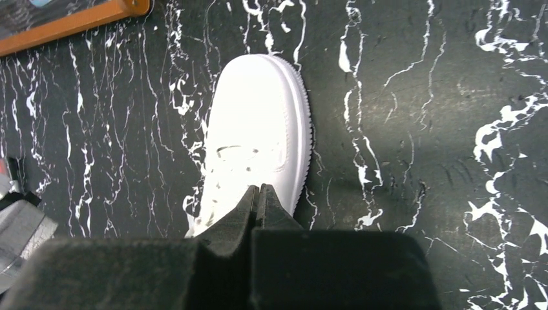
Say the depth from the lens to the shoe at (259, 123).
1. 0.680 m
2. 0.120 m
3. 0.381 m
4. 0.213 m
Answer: 4
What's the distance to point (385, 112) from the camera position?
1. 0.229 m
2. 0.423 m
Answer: 1
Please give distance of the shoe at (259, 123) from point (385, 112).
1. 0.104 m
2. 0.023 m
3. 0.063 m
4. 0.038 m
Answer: 1
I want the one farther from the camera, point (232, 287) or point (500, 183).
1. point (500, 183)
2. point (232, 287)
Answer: 1
